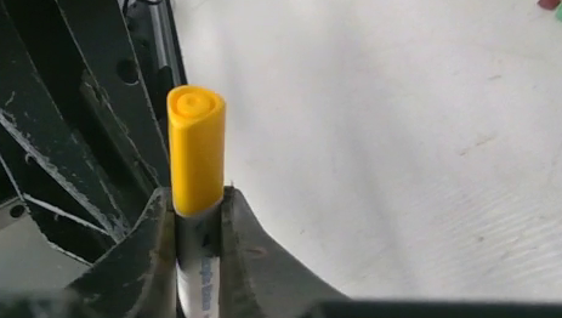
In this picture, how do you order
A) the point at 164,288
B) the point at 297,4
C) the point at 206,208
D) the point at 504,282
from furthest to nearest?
1. the point at 297,4
2. the point at 504,282
3. the point at 206,208
4. the point at 164,288

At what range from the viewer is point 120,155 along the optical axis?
0.559 feet

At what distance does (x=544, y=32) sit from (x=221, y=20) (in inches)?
11.68

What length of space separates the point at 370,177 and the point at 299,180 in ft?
0.186

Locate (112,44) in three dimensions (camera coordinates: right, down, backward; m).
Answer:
(-0.057, -0.039, -0.170)

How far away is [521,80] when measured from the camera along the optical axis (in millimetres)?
340

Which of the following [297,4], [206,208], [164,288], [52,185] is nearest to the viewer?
[164,288]

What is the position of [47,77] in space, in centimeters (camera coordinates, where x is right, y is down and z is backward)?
(-7.9, -2.8, -16.7)

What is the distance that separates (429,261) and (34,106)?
0.251 metres

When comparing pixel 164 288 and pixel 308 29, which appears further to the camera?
pixel 308 29

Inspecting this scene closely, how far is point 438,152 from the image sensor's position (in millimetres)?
352

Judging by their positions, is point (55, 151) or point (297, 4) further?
point (297, 4)

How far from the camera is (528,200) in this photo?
1.027 feet

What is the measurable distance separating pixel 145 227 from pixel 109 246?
8.5 centimetres

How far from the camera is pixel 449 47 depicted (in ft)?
1.235

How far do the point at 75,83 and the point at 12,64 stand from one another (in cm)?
2.3

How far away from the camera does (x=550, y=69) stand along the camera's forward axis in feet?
1.095

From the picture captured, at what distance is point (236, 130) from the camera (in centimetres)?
45.9

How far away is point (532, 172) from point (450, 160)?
45mm

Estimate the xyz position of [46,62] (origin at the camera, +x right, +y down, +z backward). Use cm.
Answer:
(-7.9, -3.3, -16.7)

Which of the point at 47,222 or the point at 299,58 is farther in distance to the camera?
the point at 299,58

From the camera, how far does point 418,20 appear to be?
39.9 centimetres

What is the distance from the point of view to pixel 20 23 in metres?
0.161
